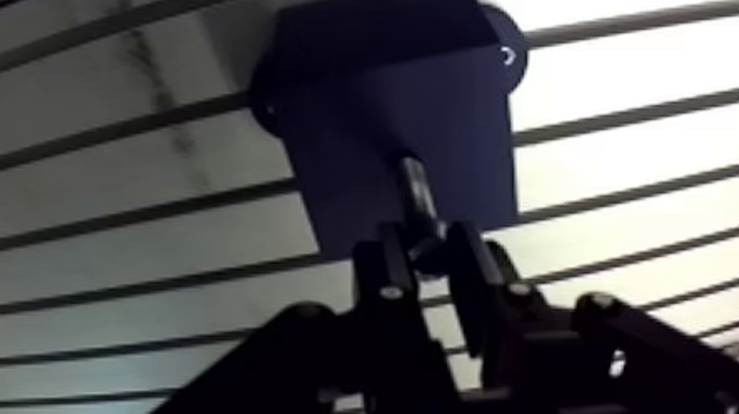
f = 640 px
From the slotted table at (646, 49) to the dark blue block at (351, 67) it is 6.1 inches.
From the spot at (366, 134) to the spot at (456, 84) it is 1.3 inches.
From the spot at (219, 14) to the spot at (2, 159) it is 5.7 inches.
